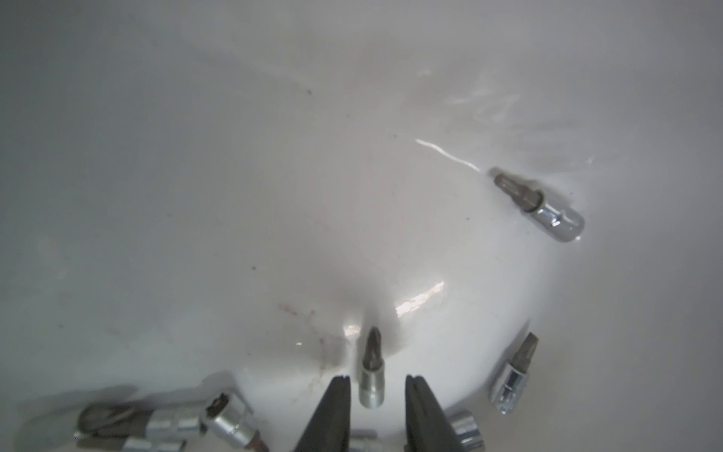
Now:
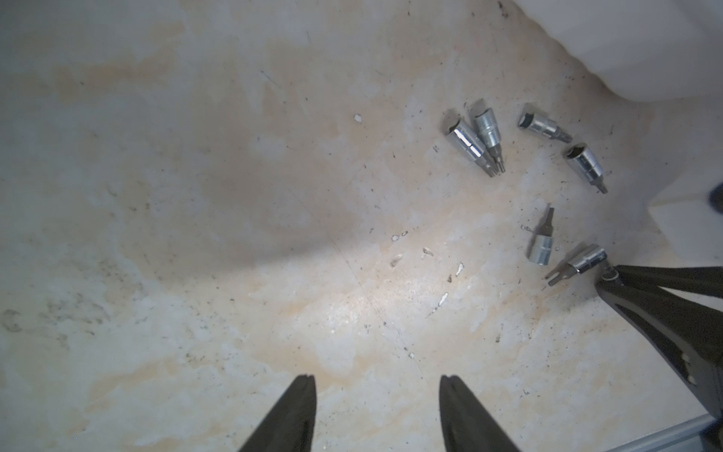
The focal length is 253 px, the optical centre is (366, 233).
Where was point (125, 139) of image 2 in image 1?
out of view
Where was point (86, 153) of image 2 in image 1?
out of view
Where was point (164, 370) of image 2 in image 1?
out of view
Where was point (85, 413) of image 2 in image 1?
out of view
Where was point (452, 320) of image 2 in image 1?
out of view
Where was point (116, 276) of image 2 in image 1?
out of view
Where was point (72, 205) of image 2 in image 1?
out of view
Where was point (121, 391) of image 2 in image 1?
out of view
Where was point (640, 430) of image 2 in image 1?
out of view
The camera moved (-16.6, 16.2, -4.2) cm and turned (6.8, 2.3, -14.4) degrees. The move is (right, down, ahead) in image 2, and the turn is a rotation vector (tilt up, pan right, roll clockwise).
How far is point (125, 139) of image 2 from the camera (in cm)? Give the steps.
In image 1: out of view, so can't triangulate
Depth ≈ 11.8 cm
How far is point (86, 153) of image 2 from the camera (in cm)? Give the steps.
In image 1: out of view, so can't triangulate
Depth ≈ 11.7 cm
